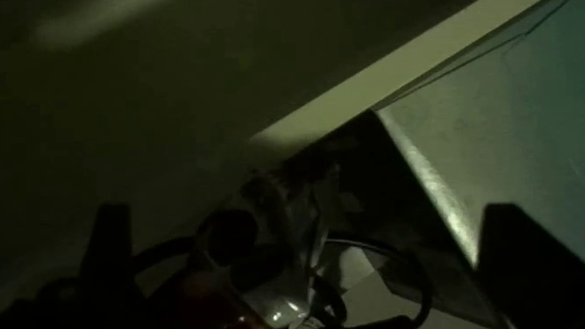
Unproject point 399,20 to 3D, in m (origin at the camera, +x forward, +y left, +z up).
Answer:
(0.703, -0.109, 0.151)

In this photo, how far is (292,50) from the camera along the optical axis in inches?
25.83

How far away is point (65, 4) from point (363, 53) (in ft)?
0.99

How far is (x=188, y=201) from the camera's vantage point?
0.21 m

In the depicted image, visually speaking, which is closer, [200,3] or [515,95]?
[515,95]

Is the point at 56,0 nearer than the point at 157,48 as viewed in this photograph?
Yes

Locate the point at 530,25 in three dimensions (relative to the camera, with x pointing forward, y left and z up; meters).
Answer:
(0.282, -0.095, 0.057)

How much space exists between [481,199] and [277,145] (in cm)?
9.7

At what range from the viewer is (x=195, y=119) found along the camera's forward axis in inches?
23.99

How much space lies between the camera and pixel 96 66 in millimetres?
583

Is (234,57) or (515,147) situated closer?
(515,147)

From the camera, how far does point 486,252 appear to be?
0.17m

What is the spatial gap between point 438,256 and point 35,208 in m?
0.38

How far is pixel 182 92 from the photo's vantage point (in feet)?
2.00

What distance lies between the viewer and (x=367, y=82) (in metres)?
0.24

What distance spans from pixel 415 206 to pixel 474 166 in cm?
3.0

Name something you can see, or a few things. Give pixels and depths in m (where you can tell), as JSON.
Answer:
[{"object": "black cord", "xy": [422, 286]}, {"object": "teal box", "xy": [577, 122], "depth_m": 0.286}]

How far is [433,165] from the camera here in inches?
10.57
